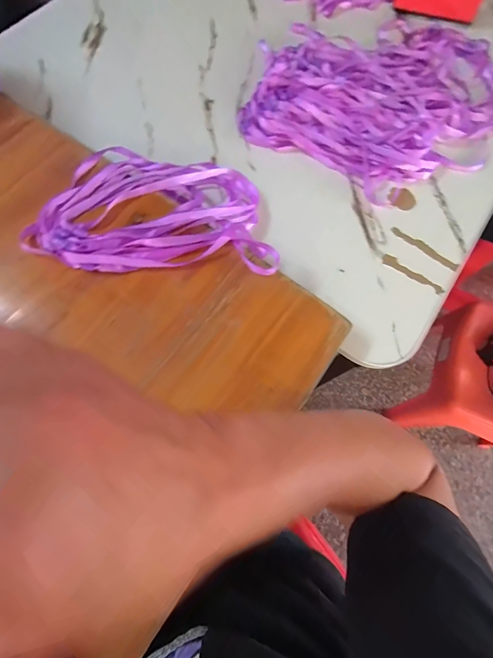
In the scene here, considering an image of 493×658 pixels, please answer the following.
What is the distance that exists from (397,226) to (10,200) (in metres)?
0.509

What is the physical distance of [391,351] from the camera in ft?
1.336

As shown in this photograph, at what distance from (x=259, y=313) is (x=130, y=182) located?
0.236m

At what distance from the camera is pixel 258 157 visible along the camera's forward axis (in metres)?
0.488

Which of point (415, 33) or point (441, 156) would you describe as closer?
point (441, 156)

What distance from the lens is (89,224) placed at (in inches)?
15.06

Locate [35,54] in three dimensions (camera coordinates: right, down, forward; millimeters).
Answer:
(-321, -417, 499)

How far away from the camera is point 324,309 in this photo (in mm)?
375

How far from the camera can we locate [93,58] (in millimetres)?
537

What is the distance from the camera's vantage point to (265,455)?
136mm

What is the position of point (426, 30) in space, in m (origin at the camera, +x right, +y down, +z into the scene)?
(0.327, -0.542, 0.595)

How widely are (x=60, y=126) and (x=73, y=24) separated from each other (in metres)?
0.192

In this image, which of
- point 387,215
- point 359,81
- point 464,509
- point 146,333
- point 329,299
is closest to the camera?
point 146,333

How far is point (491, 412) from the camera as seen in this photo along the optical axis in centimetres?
77.6

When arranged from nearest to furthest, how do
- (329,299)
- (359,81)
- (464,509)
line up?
(329,299)
(359,81)
(464,509)

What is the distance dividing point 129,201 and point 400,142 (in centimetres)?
40.1

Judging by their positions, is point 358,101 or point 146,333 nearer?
point 146,333

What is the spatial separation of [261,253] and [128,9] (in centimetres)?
56.3

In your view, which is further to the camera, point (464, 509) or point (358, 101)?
point (464, 509)

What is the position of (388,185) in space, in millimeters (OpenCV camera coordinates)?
(209, -211, 484)

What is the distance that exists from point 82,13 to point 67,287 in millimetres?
527

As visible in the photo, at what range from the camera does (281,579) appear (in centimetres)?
36.3

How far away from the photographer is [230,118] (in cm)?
50.7
